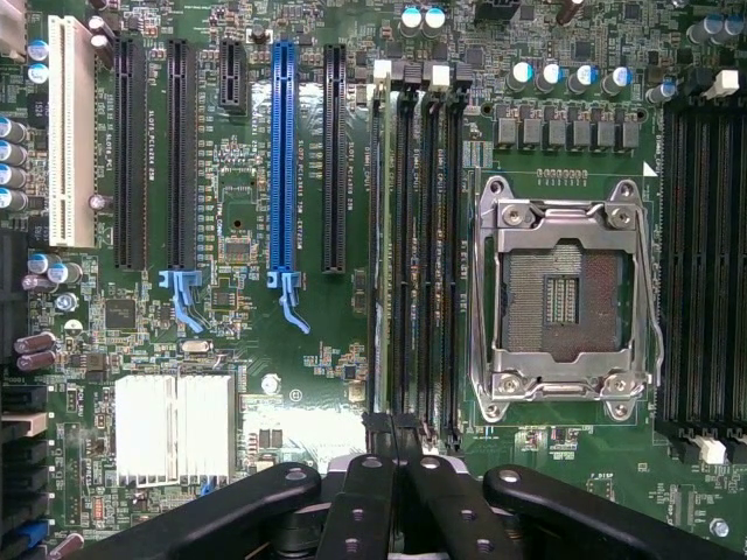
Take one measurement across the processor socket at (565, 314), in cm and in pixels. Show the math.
Physical size ≈ 8.3 cm
Edge pixels: (565, 201), (565, 399)
Apparent size = 399 - 201 = 198 px
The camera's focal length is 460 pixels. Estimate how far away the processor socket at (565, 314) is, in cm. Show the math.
Distance from the camera = focal length * physical size / apparent size = 460 * 8.3 / 198 = 19.3 cm
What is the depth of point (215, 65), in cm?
18.7
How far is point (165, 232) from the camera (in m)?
0.19
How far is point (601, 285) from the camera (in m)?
0.19
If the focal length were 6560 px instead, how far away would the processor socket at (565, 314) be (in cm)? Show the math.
Distance from the camera = focal length * physical size / apparent size = 6560 * 8.3 / 198 = 275.0 cm
